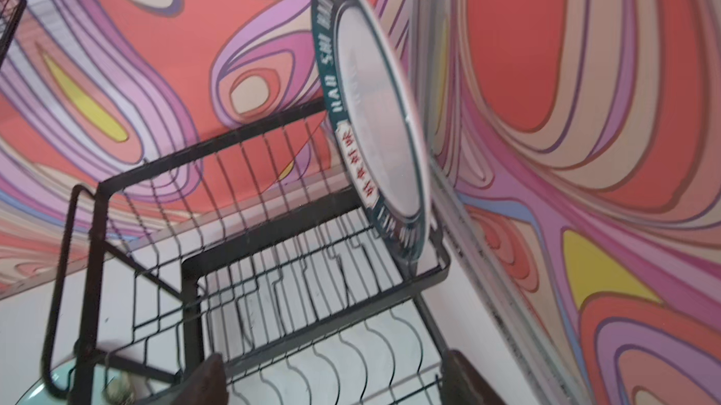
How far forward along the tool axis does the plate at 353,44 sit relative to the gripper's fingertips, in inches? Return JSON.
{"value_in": 8.6}
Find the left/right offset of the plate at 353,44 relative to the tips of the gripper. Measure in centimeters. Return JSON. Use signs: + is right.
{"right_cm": 1.0}
